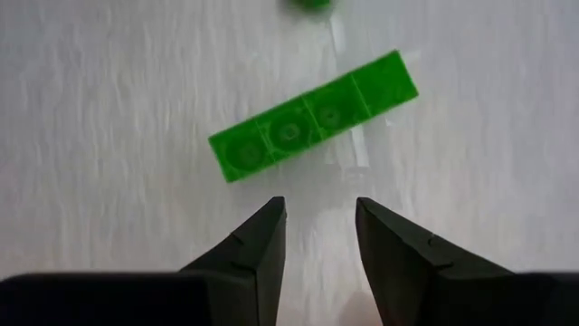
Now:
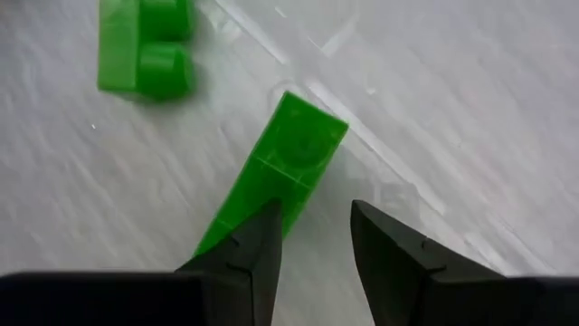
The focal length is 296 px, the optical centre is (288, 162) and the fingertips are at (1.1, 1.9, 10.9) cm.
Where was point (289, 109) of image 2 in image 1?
[383, 67]
